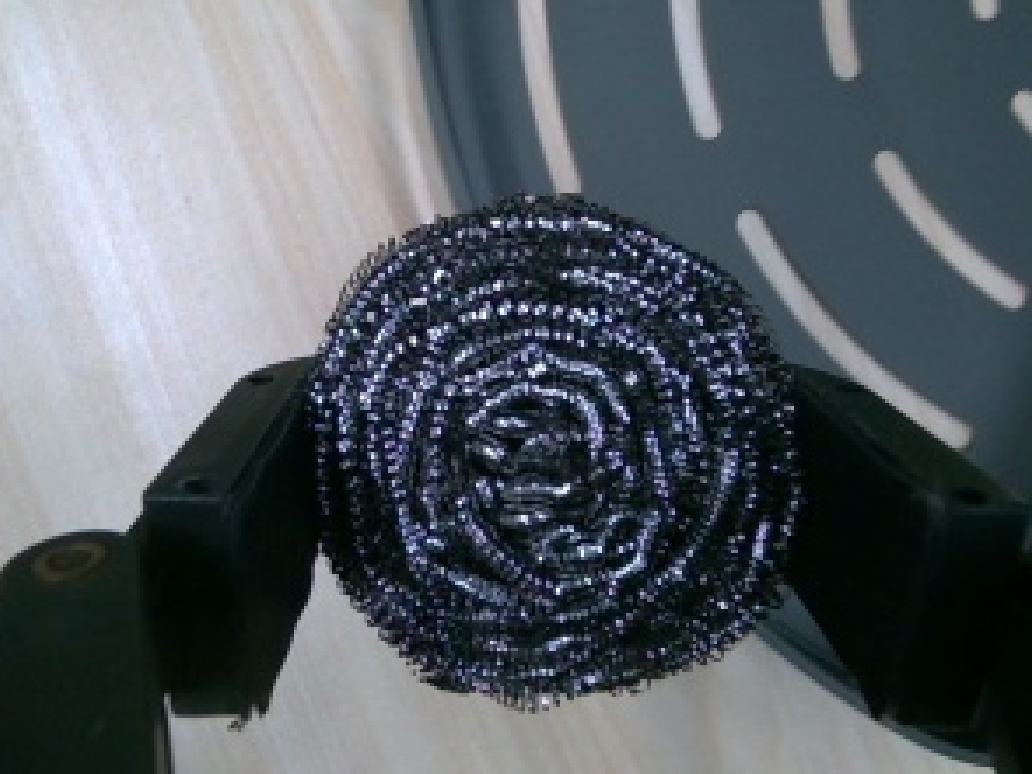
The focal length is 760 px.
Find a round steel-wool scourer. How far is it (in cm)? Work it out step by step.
Pixel: (554, 411)
Edge pixels: (531, 199), (578, 694)
Size in pixels = sqrt((578 - 531)^2 + (694 - 199)^2) = 497 px
Physical size: about 5.5 cm
Depth = focal length * physical size / size in pixels = 760 * 5.5 / 497 = 8.4 cm
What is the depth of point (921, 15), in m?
0.20
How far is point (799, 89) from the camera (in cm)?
20.0
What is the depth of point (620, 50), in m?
0.20
